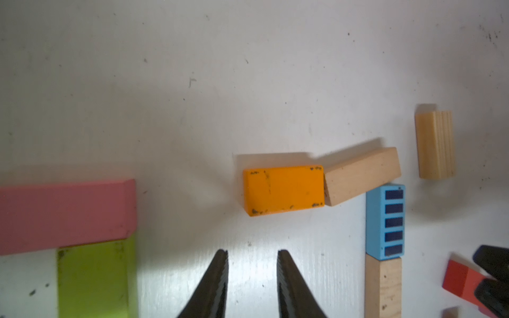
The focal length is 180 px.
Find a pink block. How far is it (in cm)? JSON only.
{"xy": [50, 215], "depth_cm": 8.5}
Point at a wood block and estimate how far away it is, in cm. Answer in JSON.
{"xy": [361, 173], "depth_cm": 14.0}
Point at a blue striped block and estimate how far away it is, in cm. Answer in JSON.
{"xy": [384, 198], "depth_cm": 14.7}
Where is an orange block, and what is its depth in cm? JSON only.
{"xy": [280, 190], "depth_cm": 12.0}
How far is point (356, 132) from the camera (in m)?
0.153
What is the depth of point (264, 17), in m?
0.130
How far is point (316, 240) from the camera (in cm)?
14.3
